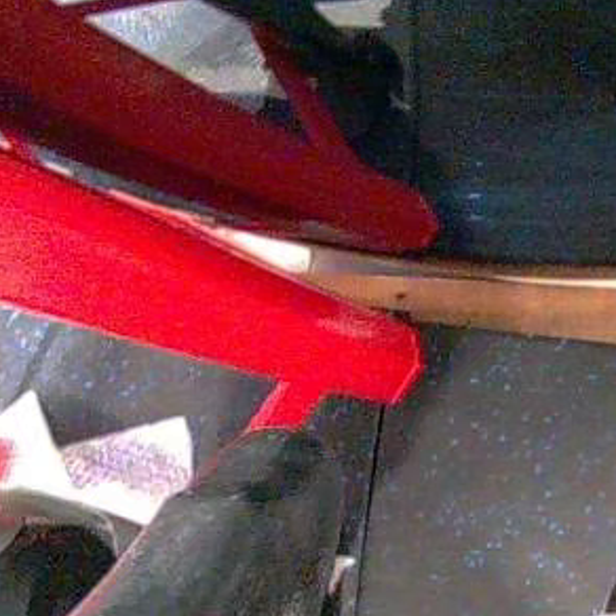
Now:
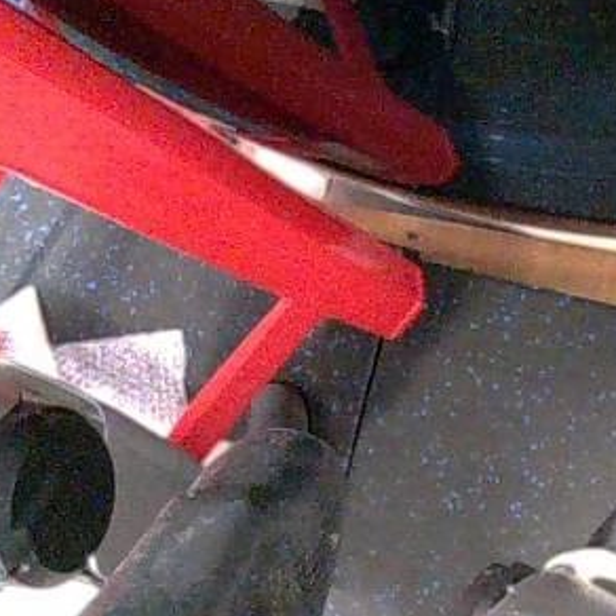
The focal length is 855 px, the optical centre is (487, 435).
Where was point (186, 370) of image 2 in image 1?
[193, 457]
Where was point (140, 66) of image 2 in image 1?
[111, 174]
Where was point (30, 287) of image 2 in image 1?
[30, 392]
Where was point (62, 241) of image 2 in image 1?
[56, 344]
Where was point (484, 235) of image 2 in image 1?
[471, 288]
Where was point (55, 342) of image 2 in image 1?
[61, 443]
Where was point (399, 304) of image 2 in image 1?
[397, 368]
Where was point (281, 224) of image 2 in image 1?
[269, 310]
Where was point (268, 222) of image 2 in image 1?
[256, 310]
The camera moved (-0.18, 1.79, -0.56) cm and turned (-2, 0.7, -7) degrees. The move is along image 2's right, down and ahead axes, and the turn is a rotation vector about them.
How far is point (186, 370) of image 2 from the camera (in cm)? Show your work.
In image 1: (193, 457)
Lens distortion: small
Without the rotation = (193, 457) rotated by (2, -0.7, 7) degrees = (182, 390)
Parallax in y = 390 - 370 = 20 px
Pixels from centre = 390 - 435 = -45 px
Depth = (focal length * move down - pixels from centre * move ahead) / parallax = (855 * 1.79 - (-45) * (-0.56)) / 20 = (1530.45 - 25.2) / 20 = 1505.25 / 20 = 75.3 cm
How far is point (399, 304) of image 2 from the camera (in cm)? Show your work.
In image 1: (397, 368)
Lens distortion: small
Without the rotation = (397, 368) rotated by (2, -0.7, 7) degrees = (397, 327)
Parallax in y = 327 - 304 = 23 px
Pixels from centre = 327 - 435 = -108 px
Depth = (focal length * move down - pixels from centre * move ahead) / parallax = (855 * 1.79 - (-108) * (-0.56)) / 23 = (1530.45 - 60.48) / 23 = 1469.97 / 23 = 63.9 cm
